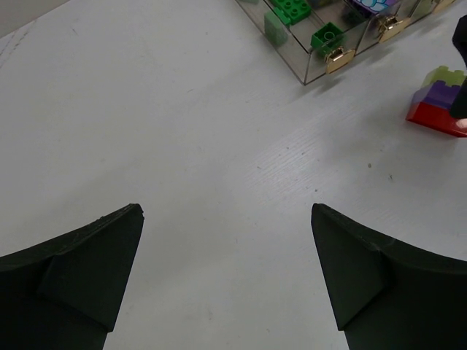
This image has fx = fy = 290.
Query: When the gripper slides sideways to push the green lego seen at (297, 10), which side of the gripper leads, left or right, from the camera's view?
Result: Right
Query: If the purple lego seen at (438, 95) were knocked directly away from the green lego seen at (297, 10), would it slide toward the right or left edge of the picture?
Result: Right
Query: A lid slides in horizontally and hides the green brick seen at (274, 30) only after hiding the purple lego seen at (438, 95). From which side of the image does it enter: right or left?
Result: Right
